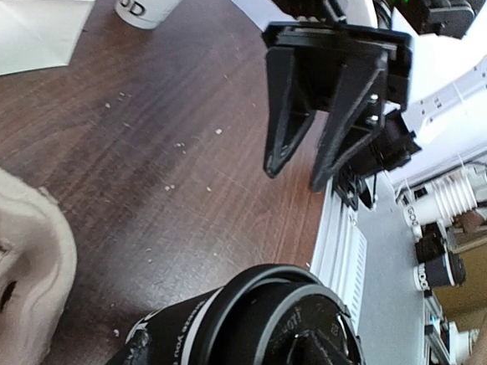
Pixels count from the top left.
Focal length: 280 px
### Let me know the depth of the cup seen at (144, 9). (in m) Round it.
around 0.26 m

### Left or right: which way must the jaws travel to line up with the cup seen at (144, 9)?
left

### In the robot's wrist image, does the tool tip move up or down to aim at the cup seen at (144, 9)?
up

